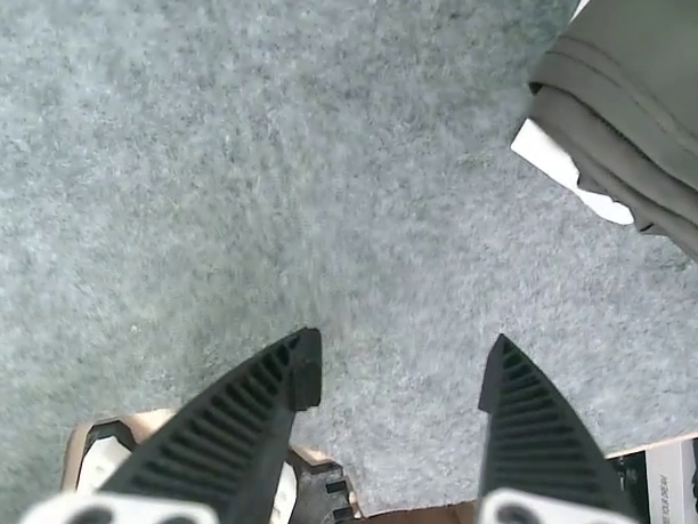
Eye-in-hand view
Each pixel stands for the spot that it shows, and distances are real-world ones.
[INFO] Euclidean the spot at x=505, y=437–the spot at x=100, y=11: 0.213 metres.
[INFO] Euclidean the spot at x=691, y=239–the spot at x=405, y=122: 0.123 metres.
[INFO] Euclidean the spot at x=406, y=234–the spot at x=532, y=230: 0.060 metres.
